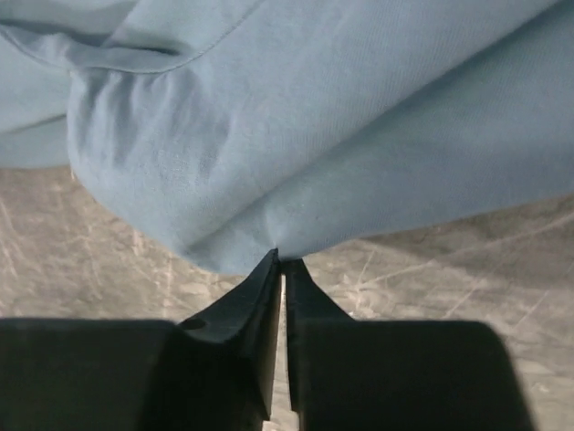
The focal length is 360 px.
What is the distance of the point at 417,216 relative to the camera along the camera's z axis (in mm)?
126

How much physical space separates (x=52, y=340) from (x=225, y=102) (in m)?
0.107

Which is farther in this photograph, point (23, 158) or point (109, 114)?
point (23, 158)

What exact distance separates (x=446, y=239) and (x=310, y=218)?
54 mm

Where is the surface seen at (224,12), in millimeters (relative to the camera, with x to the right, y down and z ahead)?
(-22, -71, 125)

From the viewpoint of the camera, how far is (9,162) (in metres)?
0.244

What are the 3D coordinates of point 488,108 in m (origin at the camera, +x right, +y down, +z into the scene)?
(0.059, -0.031, 0.102)

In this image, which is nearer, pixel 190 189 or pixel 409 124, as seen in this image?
pixel 409 124

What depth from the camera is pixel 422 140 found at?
113 millimetres

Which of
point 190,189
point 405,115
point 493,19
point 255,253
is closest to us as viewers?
point 493,19

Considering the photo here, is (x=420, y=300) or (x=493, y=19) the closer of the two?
(x=493, y=19)

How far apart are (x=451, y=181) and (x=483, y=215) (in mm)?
24

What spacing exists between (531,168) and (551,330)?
74mm

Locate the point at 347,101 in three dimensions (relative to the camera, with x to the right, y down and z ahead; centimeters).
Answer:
(1.7, -3.3, 10.3)

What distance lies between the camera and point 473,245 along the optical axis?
134mm

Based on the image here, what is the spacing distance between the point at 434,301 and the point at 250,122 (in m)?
0.109

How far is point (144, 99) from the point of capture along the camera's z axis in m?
0.144

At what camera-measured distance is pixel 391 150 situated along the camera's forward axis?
0.118 meters

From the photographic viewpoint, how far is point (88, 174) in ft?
0.500

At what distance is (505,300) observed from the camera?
5.50 inches

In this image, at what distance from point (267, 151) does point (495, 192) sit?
0.075m

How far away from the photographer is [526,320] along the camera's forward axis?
14.0cm

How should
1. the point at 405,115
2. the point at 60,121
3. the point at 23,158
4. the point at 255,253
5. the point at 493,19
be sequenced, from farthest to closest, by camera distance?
the point at 23,158 > the point at 60,121 > the point at 255,253 > the point at 405,115 > the point at 493,19
